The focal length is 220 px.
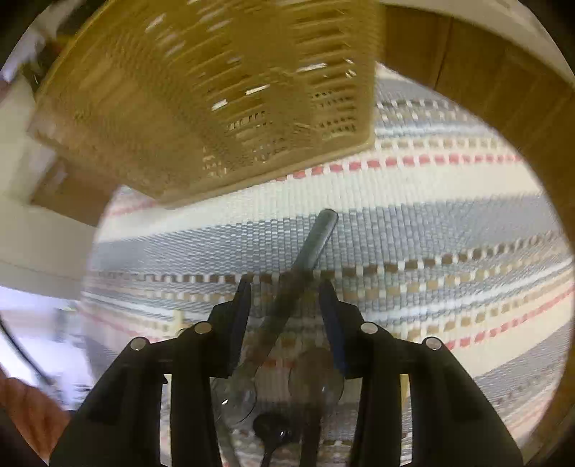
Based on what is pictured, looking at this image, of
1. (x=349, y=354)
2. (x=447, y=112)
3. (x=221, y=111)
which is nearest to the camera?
(x=349, y=354)

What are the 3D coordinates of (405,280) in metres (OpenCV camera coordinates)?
(0.075, 0.029, 0.123)

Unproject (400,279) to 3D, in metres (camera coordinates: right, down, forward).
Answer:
(0.071, 0.029, 0.123)

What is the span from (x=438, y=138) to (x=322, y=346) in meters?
0.177

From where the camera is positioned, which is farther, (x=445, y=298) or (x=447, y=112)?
(x=447, y=112)

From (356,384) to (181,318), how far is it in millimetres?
138

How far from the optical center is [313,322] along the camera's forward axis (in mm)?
131

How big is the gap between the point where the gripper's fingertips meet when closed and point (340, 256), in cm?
4.0

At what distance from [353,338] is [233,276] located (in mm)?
98

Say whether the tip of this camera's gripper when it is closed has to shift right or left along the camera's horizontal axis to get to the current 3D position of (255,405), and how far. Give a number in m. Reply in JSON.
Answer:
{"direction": "left", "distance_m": 0.023}

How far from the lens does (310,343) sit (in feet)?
0.420

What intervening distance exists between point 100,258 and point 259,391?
0.230 metres

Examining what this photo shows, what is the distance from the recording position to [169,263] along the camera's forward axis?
0.166m

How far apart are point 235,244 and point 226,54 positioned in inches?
4.77

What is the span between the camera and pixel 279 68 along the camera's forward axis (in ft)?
0.244

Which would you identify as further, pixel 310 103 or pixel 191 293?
pixel 191 293

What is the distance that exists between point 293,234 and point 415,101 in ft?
0.522

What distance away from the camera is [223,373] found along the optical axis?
0.203 ft

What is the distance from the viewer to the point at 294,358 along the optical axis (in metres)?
0.127

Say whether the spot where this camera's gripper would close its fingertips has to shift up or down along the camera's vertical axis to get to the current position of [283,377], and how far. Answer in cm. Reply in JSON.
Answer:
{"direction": "down", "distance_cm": 6.0}

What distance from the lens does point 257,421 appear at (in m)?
0.119

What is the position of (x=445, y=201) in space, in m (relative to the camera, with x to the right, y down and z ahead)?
(0.112, -0.022, 0.124)

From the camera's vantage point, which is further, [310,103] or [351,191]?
[351,191]

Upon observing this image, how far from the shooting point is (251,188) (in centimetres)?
16.2

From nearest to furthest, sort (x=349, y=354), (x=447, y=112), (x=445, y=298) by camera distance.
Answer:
1. (x=349, y=354)
2. (x=445, y=298)
3. (x=447, y=112)

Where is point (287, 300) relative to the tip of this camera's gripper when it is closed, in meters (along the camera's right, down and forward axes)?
(0.000, 0.005, 0.005)

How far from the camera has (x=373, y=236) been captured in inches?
5.26
